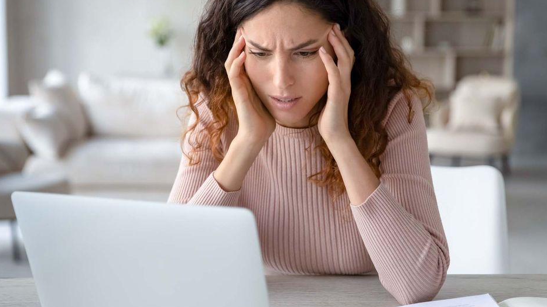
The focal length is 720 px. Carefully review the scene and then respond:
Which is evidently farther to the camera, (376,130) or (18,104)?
(18,104)

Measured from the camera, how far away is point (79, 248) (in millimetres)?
875

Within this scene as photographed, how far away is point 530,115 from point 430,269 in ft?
22.9

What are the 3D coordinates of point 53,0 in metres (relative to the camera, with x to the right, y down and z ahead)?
(-2.14, -1.49, 6.96)

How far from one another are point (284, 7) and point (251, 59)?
12cm

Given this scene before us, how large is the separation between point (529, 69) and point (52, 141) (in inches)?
203

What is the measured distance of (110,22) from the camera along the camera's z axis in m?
7.03

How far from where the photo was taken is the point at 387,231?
123cm

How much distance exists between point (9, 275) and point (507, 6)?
6062mm

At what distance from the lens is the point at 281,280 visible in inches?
48.9

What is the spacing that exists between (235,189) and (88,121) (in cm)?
412

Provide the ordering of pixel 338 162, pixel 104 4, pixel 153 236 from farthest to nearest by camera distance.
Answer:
pixel 104 4 > pixel 338 162 > pixel 153 236

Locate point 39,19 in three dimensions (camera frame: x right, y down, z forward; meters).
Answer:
(-2.27, -1.30, 6.96)

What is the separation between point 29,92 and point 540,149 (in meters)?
5.32

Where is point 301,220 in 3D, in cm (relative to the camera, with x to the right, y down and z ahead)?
(6, 13, 142)

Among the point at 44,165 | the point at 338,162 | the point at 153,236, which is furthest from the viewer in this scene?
the point at 44,165

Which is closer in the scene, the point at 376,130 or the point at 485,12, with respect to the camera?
the point at 376,130

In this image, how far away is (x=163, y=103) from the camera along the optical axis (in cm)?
520

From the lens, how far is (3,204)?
3.64 m

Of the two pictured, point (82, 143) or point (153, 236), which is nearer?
point (153, 236)

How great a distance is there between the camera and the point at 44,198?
0.87m

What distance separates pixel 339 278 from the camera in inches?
49.9

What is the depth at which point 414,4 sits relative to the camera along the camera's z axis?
25.6ft
